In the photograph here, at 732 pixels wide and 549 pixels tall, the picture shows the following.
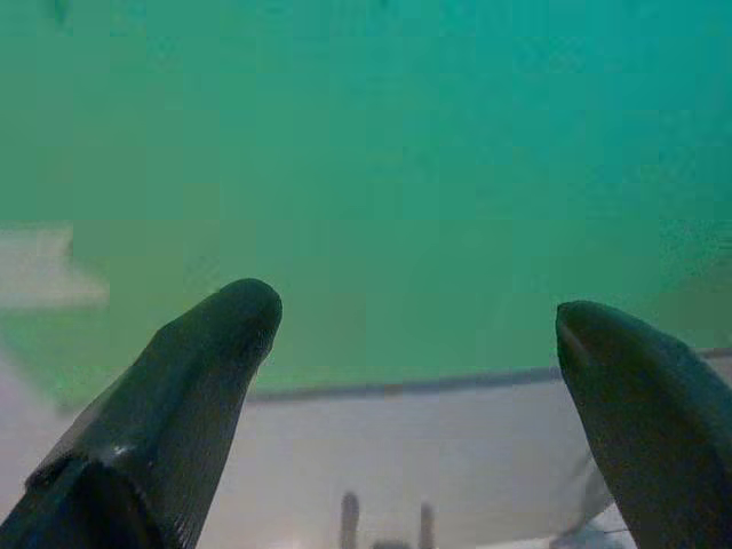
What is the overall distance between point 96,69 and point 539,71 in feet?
0.531

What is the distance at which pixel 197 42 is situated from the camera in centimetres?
15.9

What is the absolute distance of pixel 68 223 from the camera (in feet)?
0.667

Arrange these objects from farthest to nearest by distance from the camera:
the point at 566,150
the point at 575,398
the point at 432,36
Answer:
the point at 566,150, the point at 432,36, the point at 575,398

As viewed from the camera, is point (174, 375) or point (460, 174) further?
point (460, 174)

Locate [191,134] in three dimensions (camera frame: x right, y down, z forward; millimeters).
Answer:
(-69, -54, 180)

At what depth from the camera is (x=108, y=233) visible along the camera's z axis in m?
0.209

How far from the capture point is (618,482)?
0.078 m

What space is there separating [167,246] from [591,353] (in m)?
0.192

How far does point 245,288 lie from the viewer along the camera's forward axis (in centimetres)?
9.6

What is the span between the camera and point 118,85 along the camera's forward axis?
0.535 ft

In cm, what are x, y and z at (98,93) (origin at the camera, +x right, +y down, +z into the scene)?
(-9.6, -6.4, 16.4)

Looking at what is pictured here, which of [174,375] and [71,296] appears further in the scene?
[71,296]

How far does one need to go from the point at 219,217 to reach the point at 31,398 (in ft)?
0.636

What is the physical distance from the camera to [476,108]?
0.192 metres

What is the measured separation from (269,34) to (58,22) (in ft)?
0.215

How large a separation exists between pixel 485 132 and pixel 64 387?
28.4cm

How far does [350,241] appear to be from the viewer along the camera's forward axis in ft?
0.755

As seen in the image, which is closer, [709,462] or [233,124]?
[709,462]

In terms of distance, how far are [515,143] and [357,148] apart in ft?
0.228

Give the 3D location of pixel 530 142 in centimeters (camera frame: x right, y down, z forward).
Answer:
(7.1, -5.8, 20.5)

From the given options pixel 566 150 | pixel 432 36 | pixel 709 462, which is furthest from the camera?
pixel 566 150

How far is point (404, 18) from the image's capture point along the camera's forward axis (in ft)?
0.532
